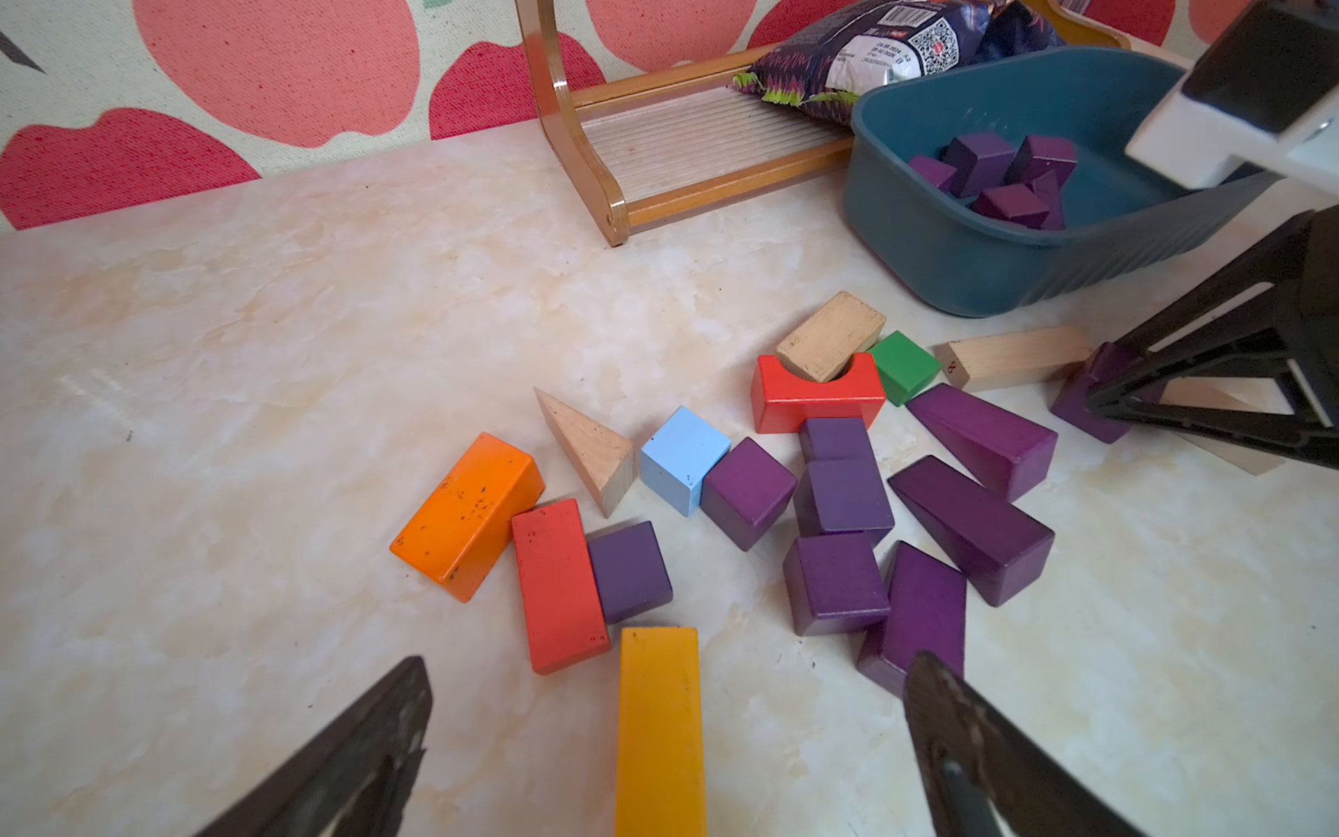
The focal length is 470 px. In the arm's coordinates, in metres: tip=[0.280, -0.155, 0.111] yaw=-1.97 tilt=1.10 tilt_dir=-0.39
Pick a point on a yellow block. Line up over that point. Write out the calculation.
Yellow block: at (662, 782)
Going straight down, the gripper lands at: (666, 717)
Error right in the image ≈ -0.002 m
Error up in the image ≈ -0.017 m
Image right, in the arm's axes = (cos(yaw), sin(yaw)) = (cos(-1.97), sin(-1.97)) = (-0.389, -0.921)
Image up, in the arm's axes = (-sin(yaw), cos(yaw)) = (0.921, -0.389)
Move = error right * image right + error up * image up = -0.002 * (-0.389, -0.921) + (-0.017) * (0.921, -0.389) = (-0.015, 0.008) m
New position = tip + move = (0.280, -0.155) + (-0.015, 0.008) = (0.265, -0.147) m
Distance to move = sqrt((-0.015)^2 + 0.008^2) = 0.017 m
Already lined up (within 0.02 m)? 0.017 < 0.02, so yes
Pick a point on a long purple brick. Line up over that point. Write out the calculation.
Long purple brick: at (997, 545)
Going straight down, the gripper lands at: (666, 717)
Error right in the image ≈ 0.136 m
Error up in the image ≈ 0.056 m
Image right, in the arm's axes = (cos(yaw), sin(yaw)) = (cos(-1.97), sin(-1.97)) = (-0.389, -0.921)
Image up, in the arm's axes = (-sin(yaw), cos(yaw)) = (0.921, -0.389)
Move = error right * image right + error up * image up = 0.136 * (-0.389, -0.921) + 0.056 * (0.921, -0.389) = (-0.001, -0.147) m
New position = tip + move = (0.280, -0.155) + (-0.001, -0.147) = (0.279, -0.302) m
Distance to move = sqrt((-0.001)^2 + (-0.147)^2) = 0.147 m
Already lined up (within 0.02 m)? 0.147 >= 0.02, so no
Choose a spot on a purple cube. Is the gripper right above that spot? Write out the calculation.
Purple cube: at (927, 588)
Going straight down, the gripper lands at: (666, 717)
Error right in the image ≈ 0.106 m
Error up in the image ≈ 0.042 m
Image right, in the arm's axes = (cos(yaw), sin(yaw)) = (cos(-1.97), sin(-1.97)) = (-0.389, -0.921)
Image up, in the arm's axes = (-sin(yaw), cos(yaw)) = (0.921, -0.389)
Move = error right * image right + error up * image up = 0.106 * (-0.389, -0.921) + 0.042 * (0.921, -0.389) = (-0.003, -0.114) m
New position = tip + move = (0.280, -0.155) + (-0.003, -0.114) = (0.277, -0.269) m
Distance to move = sqrt((-0.003)^2 + (-0.114)^2) = 0.114 m
Lined up (within 0.02 m)? 0.114 >= 0.02, so no
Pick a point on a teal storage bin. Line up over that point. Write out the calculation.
Teal storage bin: at (978, 266)
Going straight down, the gripper lands at: (666, 717)
Error right in the image ≈ 0.170 m
Error up in the image ≈ 0.191 m
Image right, in the arm's axes = (cos(yaw), sin(yaw)) = (cos(-1.97), sin(-1.97)) = (-0.389, -0.921)
Image up, in the arm's axes = (-sin(yaw), cos(yaw)) = (0.921, -0.389)
Move = error right * image right + error up * image up = 0.170 * (-0.389, -0.921) + 0.191 * (0.921, -0.389) = (0.110, -0.231) m
New position = tip + move = (0.280, -0.155) + (0.110, -0.231) = (0.390, -0.386) m
Distance to move = sqrt(0.110^2 + (-0.231)^2) = 0.256 m
Already lined up (within 0.02 m)? 0.256 >= 0.02, so no
